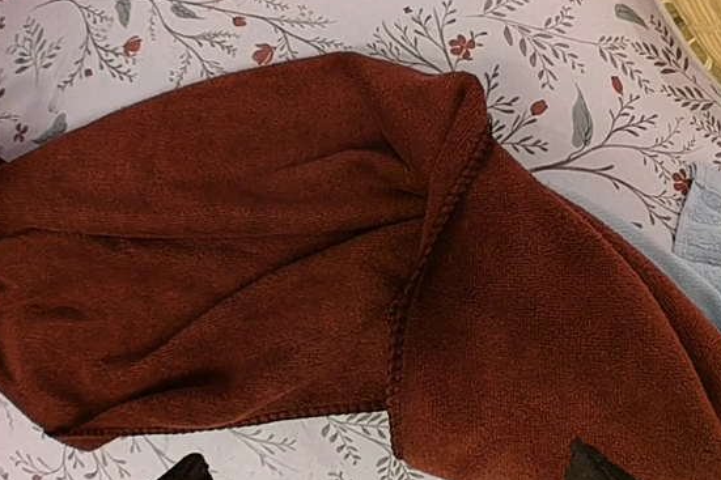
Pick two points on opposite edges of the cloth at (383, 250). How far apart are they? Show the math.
Actual size ≈ 15.0 cm
Edge pixels: (364, 410), (405, 69)
Size in the image = sqrt((405 - 364)^2 + (410 - 69)^2) = 343 px
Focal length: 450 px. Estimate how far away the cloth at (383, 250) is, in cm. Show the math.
Distance = focal length * actual size / size in the image = 450 * 15.0 / 343 = 19.7 cm
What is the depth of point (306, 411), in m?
0.193
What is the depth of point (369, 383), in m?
0.196
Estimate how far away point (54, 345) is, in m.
0.185
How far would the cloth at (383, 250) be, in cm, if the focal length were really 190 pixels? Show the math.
Distance = focal length * actual size / size in the image = 190 * 15.0 / 343 = 8.3 cm
